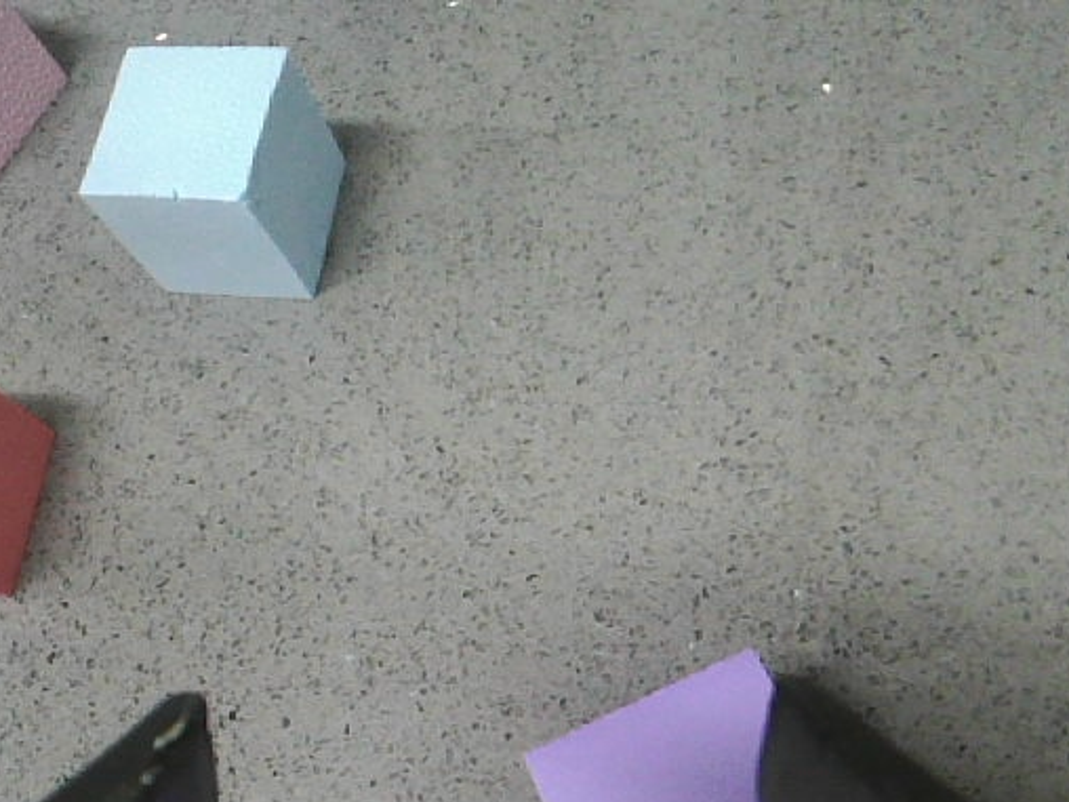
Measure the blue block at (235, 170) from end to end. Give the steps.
Real size ≈ 9.0 cm
Endpoints: (90, 164), (342, 176)
Size in pixels = sqrt((342 - 90)^2 + (176 - 164)^2) = 252 px
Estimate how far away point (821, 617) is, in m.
0.305
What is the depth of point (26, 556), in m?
0.362
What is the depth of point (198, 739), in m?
0.109
